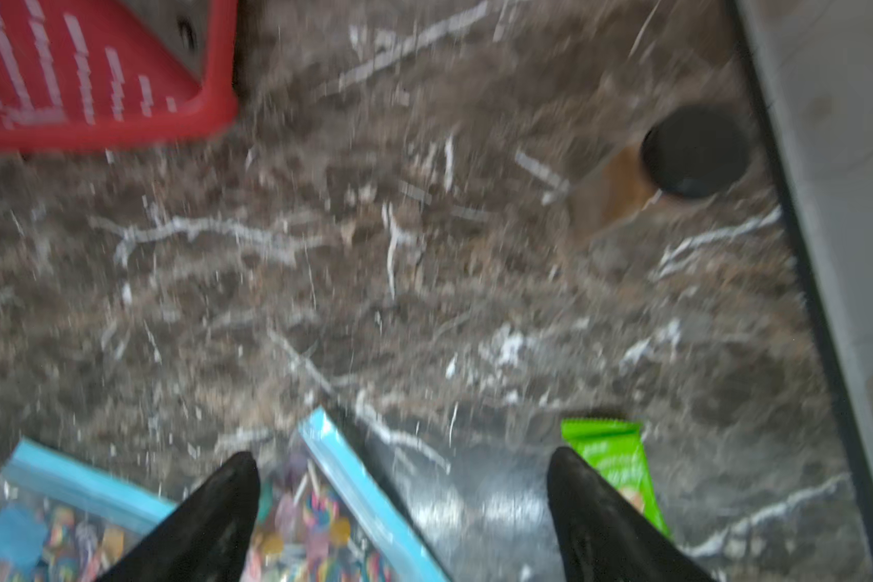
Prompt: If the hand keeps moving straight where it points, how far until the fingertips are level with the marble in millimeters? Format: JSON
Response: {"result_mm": 185}

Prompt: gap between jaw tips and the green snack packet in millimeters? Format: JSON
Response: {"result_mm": 200}

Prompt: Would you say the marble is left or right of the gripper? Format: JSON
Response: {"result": "left"}

